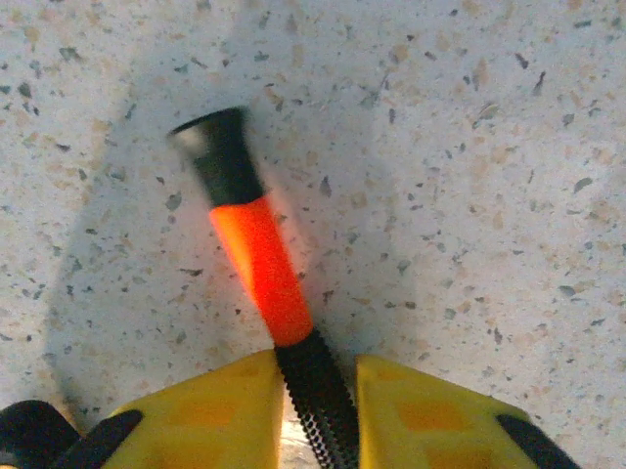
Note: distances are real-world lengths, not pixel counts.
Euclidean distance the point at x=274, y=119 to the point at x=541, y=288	0.074 m
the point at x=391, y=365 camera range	0.082 m
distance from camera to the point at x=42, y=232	0.085 m
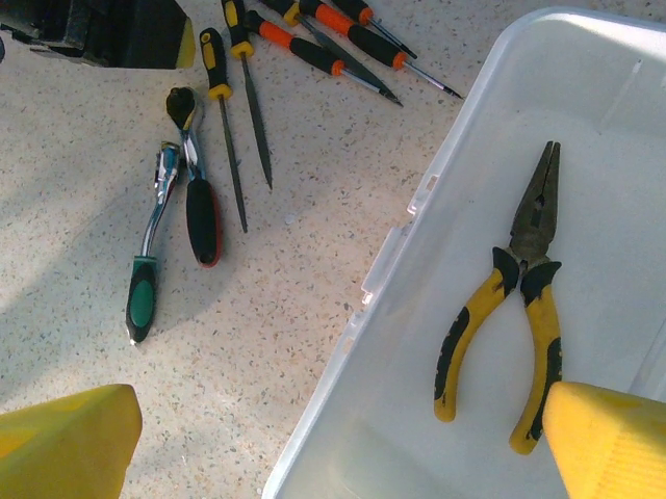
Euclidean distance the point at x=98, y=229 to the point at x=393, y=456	0.289 m
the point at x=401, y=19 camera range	0.279 m
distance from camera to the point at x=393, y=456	0.227 m
